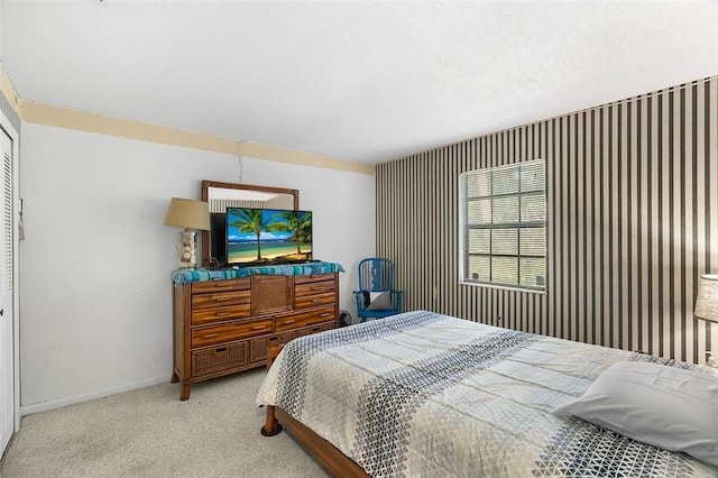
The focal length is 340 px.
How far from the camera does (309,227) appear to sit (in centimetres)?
436

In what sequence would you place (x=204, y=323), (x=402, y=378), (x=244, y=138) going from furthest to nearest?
1. (x=244, y=138)
2. (x=204, y=323)
3. (x=402, y=378)

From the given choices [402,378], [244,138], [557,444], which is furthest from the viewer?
[244,138]

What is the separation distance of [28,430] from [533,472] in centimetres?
341

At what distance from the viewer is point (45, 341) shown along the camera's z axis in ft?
9.48

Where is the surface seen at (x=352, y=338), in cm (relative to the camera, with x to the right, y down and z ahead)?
(-5, 73, 252)

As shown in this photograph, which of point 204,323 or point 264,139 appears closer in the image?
point 204,323

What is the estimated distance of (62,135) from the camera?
9.69 ft

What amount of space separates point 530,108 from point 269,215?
114 inches

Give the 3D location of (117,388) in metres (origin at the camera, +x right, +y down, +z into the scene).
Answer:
(-2.24, 1.39, 3.17)

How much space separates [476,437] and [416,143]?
3.36 m

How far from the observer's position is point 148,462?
85.0 inches

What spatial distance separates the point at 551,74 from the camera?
94.7 inches

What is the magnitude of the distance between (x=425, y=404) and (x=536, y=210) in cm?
274

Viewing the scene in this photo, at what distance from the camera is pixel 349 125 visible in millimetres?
3434

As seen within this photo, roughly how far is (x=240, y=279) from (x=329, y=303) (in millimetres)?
1120

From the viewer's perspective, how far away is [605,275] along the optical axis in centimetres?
303

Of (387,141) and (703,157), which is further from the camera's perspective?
(387,141)

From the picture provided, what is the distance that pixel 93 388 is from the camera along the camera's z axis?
307 centimetres

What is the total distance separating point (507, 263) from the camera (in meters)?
3.82

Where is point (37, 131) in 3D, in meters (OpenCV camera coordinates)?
(-2.68, -0.89, 2.85)

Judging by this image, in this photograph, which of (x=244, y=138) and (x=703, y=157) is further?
(x=244, y=138)

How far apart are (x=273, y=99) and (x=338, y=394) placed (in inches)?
89.6
